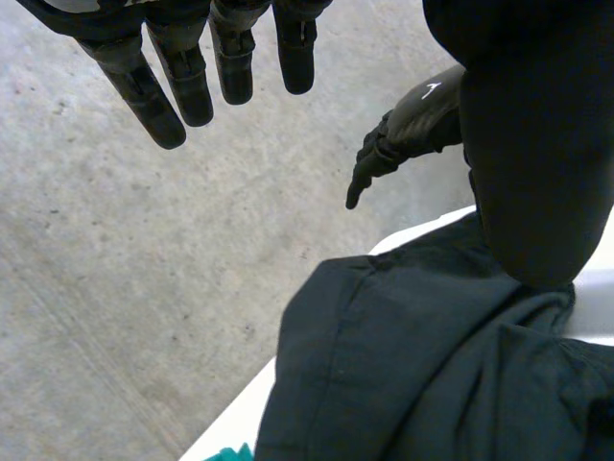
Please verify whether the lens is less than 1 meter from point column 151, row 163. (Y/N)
Y
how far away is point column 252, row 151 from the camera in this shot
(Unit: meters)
0.810 meters
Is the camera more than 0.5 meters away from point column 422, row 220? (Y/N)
Y
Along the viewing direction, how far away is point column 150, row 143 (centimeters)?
68.7 centimeters
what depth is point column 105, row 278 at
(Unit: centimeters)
59.4 centimeters
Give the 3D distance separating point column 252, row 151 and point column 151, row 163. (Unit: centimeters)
21.7 centimeters
